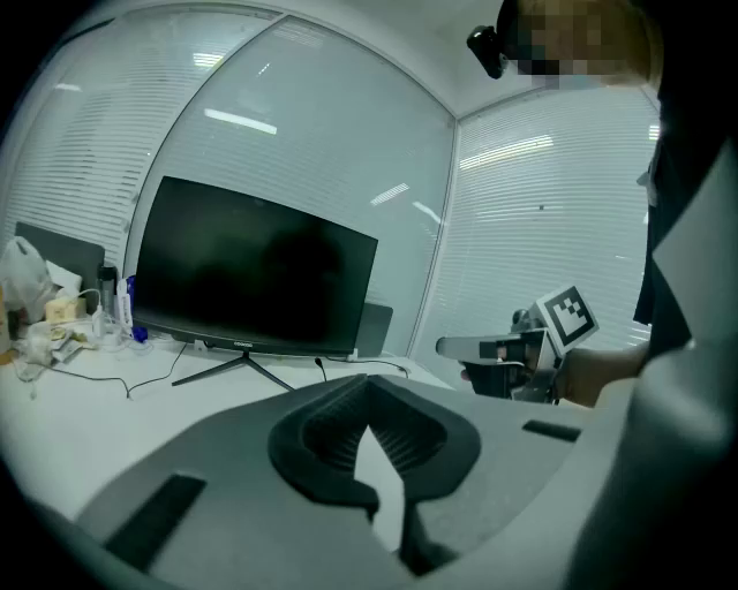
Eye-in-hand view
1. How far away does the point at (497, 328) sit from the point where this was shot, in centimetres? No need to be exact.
61 cm.
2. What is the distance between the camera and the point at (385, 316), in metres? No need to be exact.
0.76 m.
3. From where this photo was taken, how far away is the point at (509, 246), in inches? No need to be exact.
24 in.
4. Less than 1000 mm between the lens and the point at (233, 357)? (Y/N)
Y.
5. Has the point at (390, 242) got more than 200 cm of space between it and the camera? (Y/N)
N.
